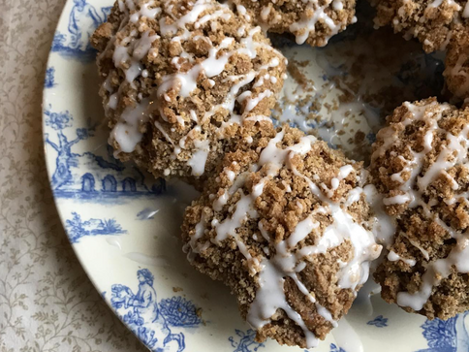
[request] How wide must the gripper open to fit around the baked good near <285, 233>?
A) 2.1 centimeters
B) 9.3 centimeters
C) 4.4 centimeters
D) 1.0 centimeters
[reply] B
